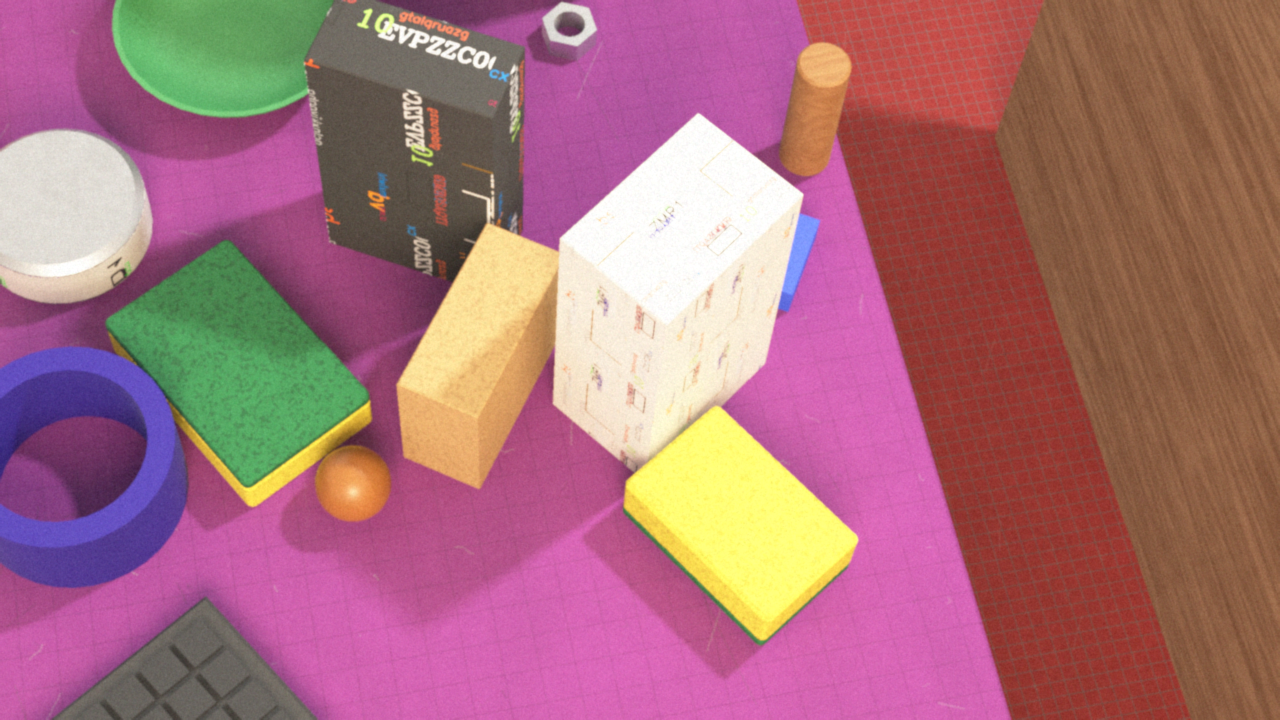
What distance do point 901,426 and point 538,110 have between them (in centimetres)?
25.5

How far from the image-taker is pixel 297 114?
1.120 meters

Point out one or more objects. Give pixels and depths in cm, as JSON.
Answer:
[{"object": "can", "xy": [69, 216], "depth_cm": 104.3}, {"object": "sponge", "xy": [738, 525], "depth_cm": 98.8}]

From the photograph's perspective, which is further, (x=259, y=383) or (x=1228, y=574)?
(x=1228, y=574)

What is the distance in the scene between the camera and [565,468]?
1034 mm

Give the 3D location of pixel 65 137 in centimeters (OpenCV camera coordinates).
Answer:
(-28.4, -11.0, 106.4)

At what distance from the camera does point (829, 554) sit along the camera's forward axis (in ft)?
3.228

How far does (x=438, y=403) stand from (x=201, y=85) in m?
0.265

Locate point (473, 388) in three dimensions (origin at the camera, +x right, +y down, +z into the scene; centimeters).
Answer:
(-7.5, 1.3, 96.4)

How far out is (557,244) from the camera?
109.2cm

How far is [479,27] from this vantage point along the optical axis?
3.779ft

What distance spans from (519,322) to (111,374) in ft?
0.623

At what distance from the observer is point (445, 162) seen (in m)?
0.981

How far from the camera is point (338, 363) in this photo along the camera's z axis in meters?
1.022

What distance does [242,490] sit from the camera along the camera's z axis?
1.002 meters

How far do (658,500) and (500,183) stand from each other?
0.164 meters

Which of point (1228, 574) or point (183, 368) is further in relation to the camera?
point (1228, 574)

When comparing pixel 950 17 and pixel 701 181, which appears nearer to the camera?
pixel 701 181
